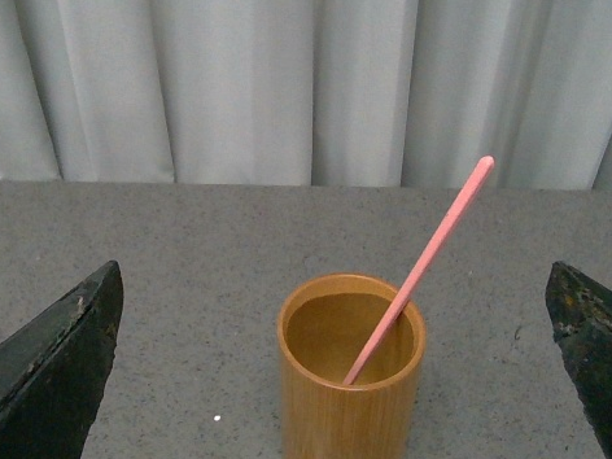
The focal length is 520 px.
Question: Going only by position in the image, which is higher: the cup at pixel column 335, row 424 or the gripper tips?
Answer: In the image, the gripper tips appear higher than the cup at pixel column 335, row 424.

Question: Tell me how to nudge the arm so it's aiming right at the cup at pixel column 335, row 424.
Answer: Needs 20 millimetres right and 189 millimetres down to point at the cup.

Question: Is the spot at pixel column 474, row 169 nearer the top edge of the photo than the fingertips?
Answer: Yes.

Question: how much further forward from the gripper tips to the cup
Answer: Roughly 90 millimetres ahead of the tips.

